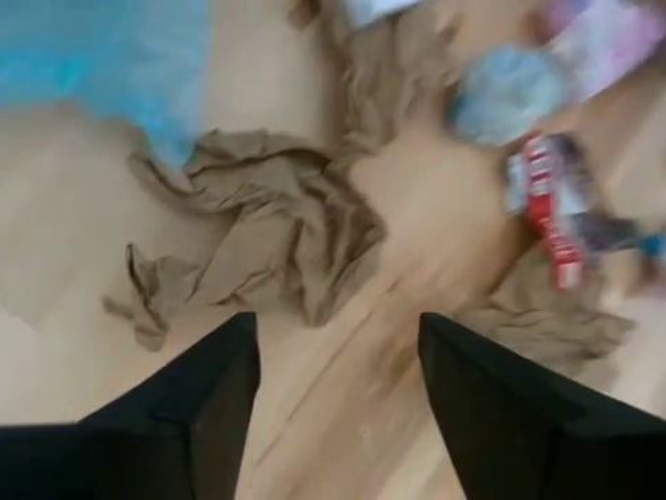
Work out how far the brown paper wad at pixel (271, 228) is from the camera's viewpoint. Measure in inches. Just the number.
6.3

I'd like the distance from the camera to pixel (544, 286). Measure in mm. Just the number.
222

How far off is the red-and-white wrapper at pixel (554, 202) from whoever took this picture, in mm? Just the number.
227

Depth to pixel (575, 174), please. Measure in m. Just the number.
0.236

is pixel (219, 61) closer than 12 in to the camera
Yes.

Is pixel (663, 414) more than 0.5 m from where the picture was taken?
No.

